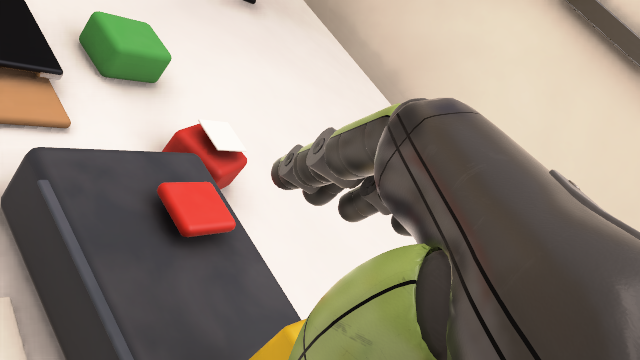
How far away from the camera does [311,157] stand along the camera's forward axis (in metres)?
0.18

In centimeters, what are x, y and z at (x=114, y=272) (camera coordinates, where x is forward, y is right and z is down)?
(25.7, -9.8, 4.4)

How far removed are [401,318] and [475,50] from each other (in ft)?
3.09

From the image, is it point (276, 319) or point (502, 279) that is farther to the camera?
point (276, 319)

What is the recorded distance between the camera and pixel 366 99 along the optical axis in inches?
35.18

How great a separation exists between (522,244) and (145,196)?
0.26m

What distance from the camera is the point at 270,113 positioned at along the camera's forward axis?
61.4 cm

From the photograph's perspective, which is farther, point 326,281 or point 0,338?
point 326,281

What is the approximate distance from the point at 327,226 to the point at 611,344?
455 millimetres

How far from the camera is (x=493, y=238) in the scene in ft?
0.29

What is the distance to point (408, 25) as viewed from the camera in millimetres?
1035

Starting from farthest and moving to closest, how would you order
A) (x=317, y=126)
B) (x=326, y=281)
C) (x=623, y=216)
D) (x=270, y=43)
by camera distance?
(x=623, y=216) > (x=270, y=43) > (x=317, y=126) > (x=326, y=281)

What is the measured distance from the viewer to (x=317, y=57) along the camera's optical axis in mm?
876

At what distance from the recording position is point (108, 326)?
9.35 inches

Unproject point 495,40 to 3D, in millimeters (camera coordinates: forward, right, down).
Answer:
(942, 307, -244)

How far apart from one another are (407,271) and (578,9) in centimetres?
89.3

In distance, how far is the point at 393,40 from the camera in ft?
3.46

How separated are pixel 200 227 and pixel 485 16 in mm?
812

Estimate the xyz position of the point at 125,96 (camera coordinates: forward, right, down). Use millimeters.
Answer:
(452, -163, -70)

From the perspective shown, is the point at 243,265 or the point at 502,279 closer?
the point at 502,279

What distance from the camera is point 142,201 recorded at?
11.92 inches

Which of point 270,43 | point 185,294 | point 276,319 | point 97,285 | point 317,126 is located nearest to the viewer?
point 97,285

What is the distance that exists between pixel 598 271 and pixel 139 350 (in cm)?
21.0
